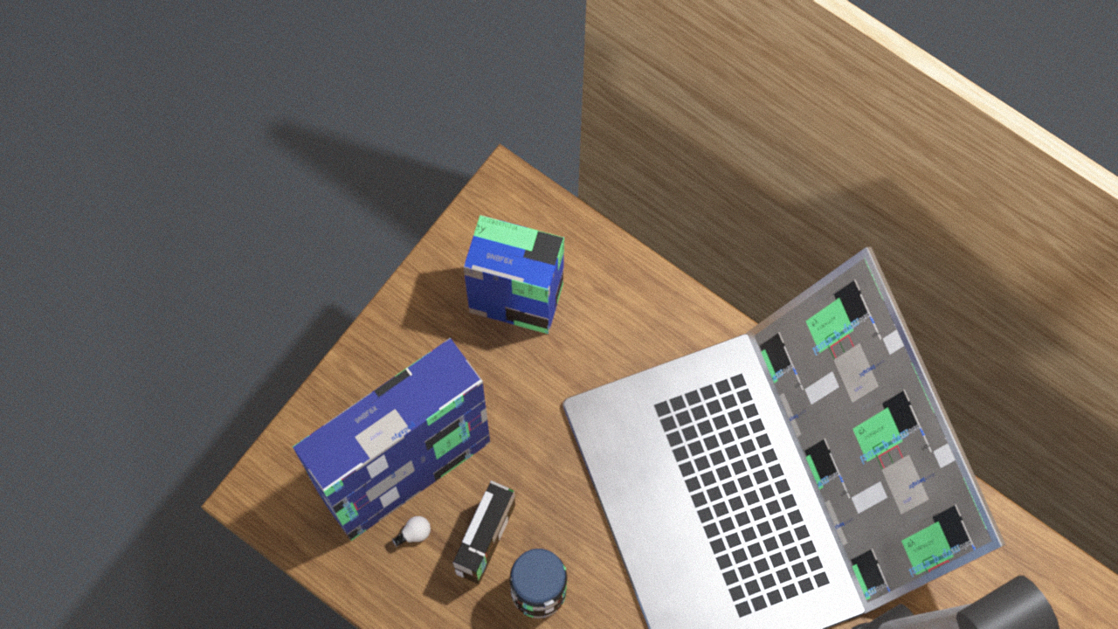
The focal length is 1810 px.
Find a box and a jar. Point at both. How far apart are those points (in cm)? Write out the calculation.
Box: pixel (397, 439), depth ≈ 182.9 cm
Jar: pixel (538, 583), depth ≈ 194.1 cm
Offset across the image ≈ 21.4 cm
Depth offset = 194.1 - 182.9 = 11.2 cm
Straight-line distance = √(offset across the image² + depth offset²) = √(21.4² + 11.2²) = 24.2 cm
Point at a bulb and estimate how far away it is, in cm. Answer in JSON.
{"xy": [413, 531], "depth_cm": 204.1}
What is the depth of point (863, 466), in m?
2.010
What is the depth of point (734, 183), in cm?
236.8
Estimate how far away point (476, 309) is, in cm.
212.9
